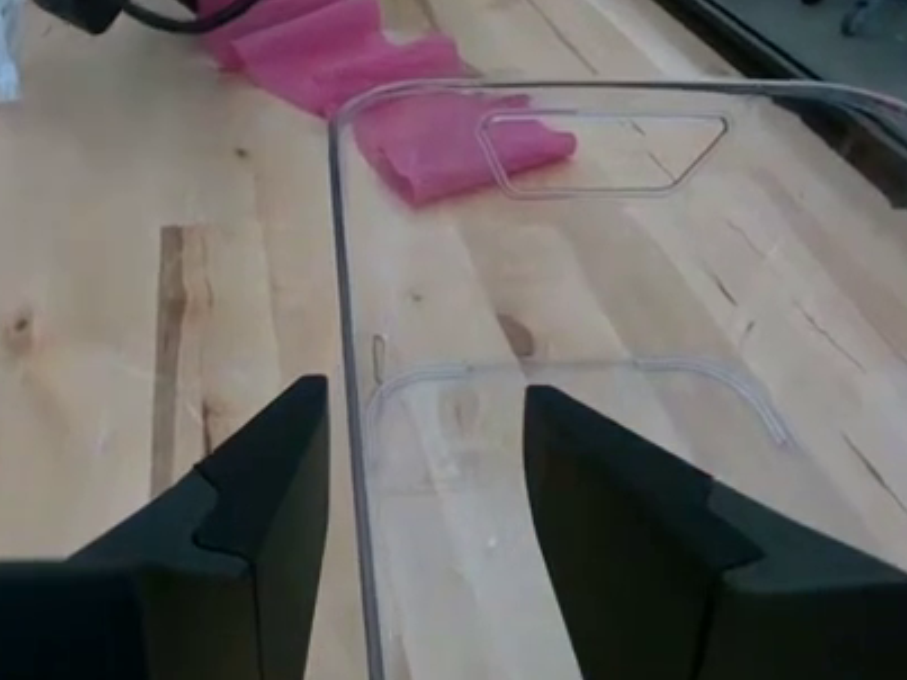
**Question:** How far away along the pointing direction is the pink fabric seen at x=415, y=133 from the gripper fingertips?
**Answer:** 29.0cm

